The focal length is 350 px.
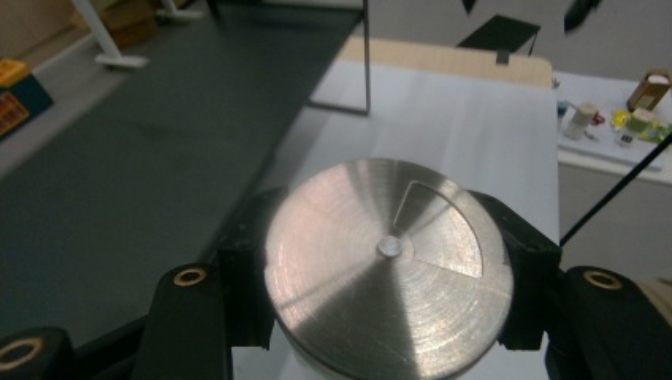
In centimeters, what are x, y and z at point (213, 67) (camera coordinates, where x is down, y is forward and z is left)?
(-12.6, 35.0, 12.6)

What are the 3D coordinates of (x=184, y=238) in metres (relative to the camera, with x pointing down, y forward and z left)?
(0.031, 0.219, 0.097)

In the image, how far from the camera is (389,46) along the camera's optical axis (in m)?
0.574

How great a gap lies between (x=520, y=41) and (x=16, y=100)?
2.280 meters

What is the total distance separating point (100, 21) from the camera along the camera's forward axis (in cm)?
174.9

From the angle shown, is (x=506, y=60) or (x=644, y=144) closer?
(x=506, y=60)

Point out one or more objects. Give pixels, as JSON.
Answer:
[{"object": "round metal lid", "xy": [387, 263]}]

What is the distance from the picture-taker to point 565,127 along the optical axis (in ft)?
3.942

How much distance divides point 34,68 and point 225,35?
7.876ft

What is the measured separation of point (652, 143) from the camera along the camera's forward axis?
44.56 inches

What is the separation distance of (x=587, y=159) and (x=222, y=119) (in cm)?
125.9

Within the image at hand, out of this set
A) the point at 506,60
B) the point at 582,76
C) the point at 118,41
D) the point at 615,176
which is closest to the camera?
the point at 506,60

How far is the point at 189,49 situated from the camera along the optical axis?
377 mm

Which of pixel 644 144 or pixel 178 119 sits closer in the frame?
pixel 178 119

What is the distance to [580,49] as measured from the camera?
1.605 meters

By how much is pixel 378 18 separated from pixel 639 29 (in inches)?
50.90

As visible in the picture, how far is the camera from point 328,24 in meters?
0.378

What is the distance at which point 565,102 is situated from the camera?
122.4 cm
